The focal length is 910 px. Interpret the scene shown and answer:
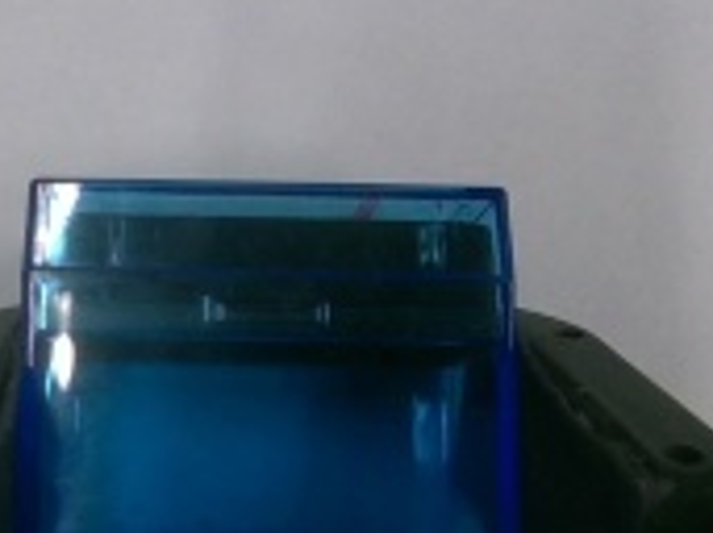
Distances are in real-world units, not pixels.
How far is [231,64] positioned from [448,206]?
0.050 m

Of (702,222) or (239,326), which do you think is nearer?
(239,326)

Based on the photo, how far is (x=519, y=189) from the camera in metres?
0.126

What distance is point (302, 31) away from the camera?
127 mm

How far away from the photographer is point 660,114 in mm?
134

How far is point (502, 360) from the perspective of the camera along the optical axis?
0.084 m

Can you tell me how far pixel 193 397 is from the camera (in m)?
0.077

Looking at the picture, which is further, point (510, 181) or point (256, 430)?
point (510, 181)

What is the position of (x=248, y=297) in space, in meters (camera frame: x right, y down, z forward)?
(-0.010, 0.003, 0.079)

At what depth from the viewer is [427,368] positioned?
0.082 metres

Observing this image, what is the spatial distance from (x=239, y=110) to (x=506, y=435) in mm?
59

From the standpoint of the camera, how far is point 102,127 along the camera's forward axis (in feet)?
0.379

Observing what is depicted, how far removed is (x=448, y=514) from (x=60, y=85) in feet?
0.246

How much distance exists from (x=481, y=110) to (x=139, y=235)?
2.51 inches

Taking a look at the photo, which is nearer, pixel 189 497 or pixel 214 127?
pixel 189 497

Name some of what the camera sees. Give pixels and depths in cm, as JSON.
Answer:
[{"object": "small blue translucent box", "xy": [268, 489], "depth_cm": 7.7}]

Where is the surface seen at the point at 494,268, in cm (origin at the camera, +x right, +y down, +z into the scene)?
(1.2, 0.0, 8.4)

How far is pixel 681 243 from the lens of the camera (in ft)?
0.420
